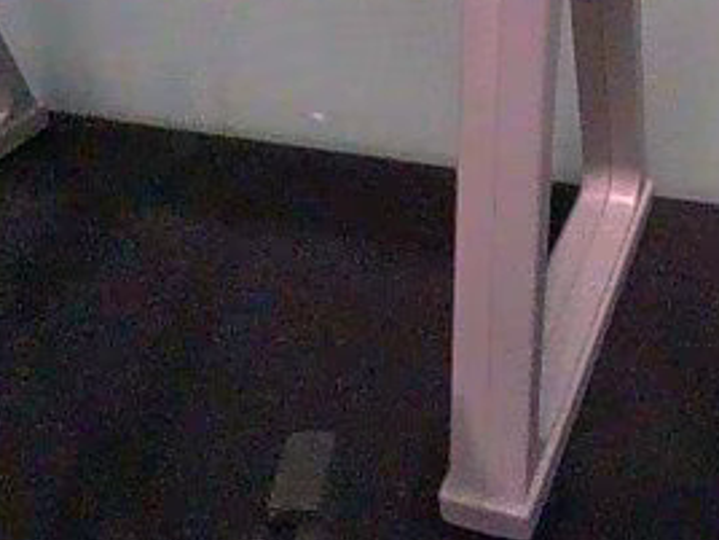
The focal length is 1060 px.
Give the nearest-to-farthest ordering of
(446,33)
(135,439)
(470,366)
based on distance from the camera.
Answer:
(470,366)
(135,439)
(446,33)

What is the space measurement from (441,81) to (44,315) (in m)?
0.17

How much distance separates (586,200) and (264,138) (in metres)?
0.17

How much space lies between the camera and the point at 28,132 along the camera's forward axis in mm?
491

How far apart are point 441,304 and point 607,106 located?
0.09m

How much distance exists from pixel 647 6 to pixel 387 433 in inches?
6.91

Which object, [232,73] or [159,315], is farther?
[232,73]

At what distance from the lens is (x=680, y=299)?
13.79 inches

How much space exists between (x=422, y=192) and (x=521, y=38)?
194mm

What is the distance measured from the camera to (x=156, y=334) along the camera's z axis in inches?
14.57

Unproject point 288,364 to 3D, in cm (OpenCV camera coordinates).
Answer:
(-2.2, 2.9, 35.1)

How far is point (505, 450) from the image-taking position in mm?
278

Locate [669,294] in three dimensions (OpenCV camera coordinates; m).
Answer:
(0.105, 0.009, 0.353)

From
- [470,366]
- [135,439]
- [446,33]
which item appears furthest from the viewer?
[446,33]

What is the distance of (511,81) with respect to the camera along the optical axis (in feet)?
0.78

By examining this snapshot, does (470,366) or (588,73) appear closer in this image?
(470,366)

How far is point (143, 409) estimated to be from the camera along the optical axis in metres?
0.34

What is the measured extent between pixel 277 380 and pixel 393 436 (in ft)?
0.15

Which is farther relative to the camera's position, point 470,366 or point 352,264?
point 352,264

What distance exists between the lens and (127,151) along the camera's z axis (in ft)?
1.56

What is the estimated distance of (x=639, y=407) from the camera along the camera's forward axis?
1.032 feet

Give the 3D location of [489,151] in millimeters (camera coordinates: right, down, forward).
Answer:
(31, -28, 247)

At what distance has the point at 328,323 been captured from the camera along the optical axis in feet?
1.20
